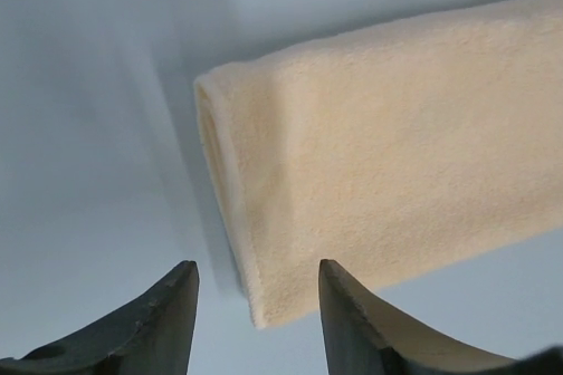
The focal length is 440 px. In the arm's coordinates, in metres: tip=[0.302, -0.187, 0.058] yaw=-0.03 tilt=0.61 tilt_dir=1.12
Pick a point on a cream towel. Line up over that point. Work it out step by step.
Cream towel: at (403, 137)
Where the gripper would land: (234, 235)
Offset right in the picture ≈ 0.075 m
Offset up in the picture ≈ 0.035 m
Picture right, in the arm's axes = (cos(yaw), sin(yaw)) = (cos(-0.03), sin(-0.03)) = (1.000, -0.030)
Picture up, in the arm's axes = (-sin(yaw), cos(yaw)) = (0.030, 1.000)
Move = offset right * picture right + offset up * picture up = 0.075 * (1.000, -0.030) + 0.035 * (0.030, 1.000) = (0.076, 0.033) m
Goal = tip + move = (0.302, -0.187) + (0.076, 0.033) = (0.378, -0.154) m
Distance to move = sqrt(0.076^2 + 0.033^2) = 0.083 m
Already lined up (within 0.02 m)? 0.083 >= 0.02, so no
